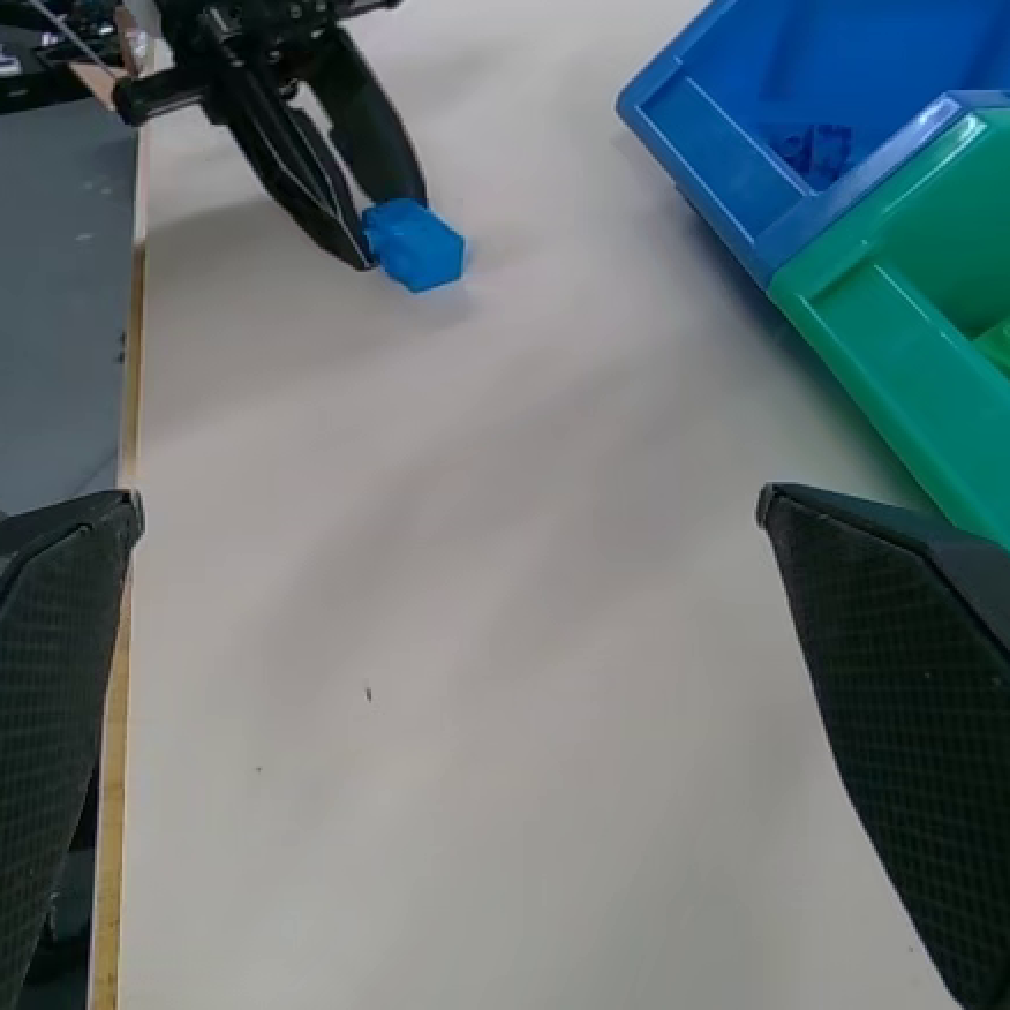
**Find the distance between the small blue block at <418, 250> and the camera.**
10.9 inches

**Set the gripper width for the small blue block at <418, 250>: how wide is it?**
1.0 inches

